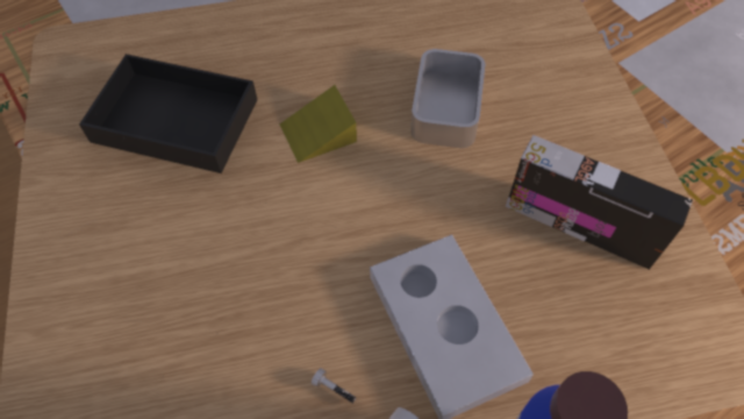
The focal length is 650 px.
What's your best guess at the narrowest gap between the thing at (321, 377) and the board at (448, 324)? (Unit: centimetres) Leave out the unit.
4.2

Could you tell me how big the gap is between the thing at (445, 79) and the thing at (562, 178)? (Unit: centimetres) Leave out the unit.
5.0

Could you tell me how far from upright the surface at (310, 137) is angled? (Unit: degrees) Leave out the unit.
64

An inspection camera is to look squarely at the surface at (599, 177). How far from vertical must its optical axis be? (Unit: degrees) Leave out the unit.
0

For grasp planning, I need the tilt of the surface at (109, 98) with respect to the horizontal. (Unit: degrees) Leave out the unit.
89

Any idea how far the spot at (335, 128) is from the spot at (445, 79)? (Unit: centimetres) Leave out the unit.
11.3

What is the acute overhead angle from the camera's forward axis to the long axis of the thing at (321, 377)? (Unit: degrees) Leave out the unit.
57

